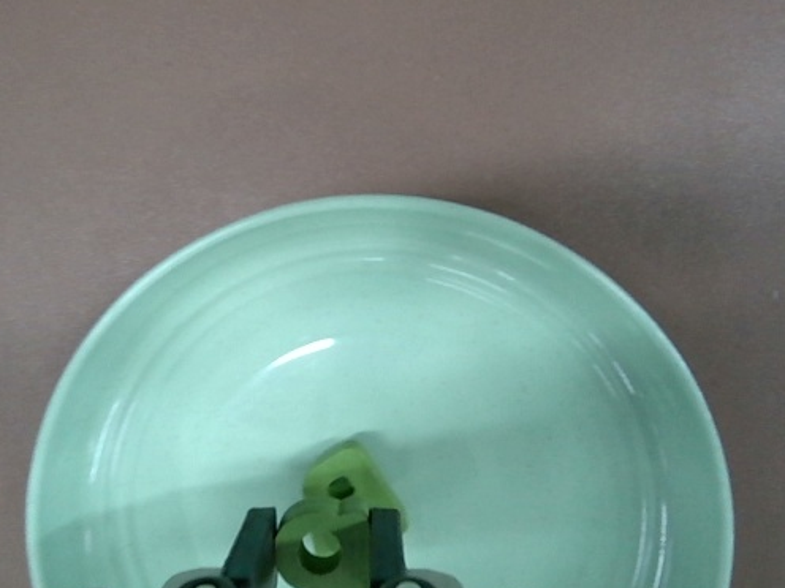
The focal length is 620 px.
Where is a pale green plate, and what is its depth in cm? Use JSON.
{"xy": [535, 422], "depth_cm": 18.9}
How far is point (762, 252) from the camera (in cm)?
18.3
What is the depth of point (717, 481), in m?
0.164
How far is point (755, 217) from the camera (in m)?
0.181
